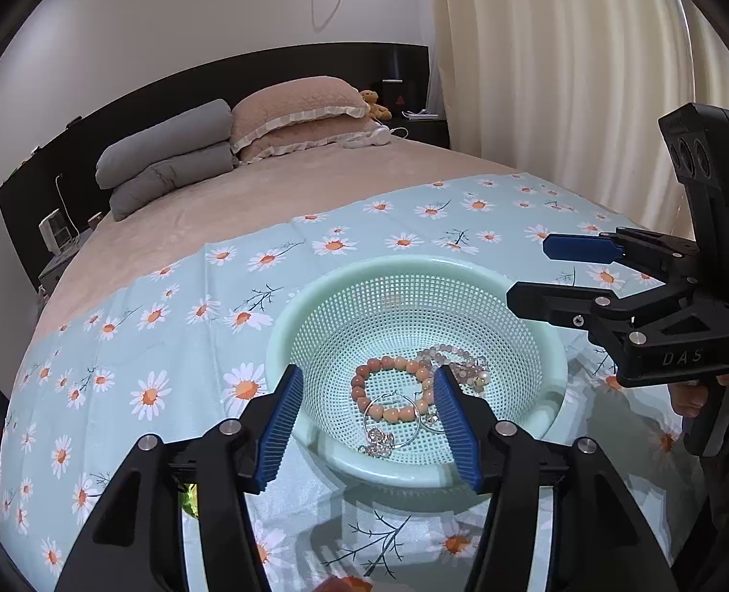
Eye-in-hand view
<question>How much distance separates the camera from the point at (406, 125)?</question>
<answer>142.9 cm</answer>
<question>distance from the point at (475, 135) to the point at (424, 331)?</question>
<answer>152.2 cm</answer>
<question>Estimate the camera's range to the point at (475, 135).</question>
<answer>136.9 cm</answer>
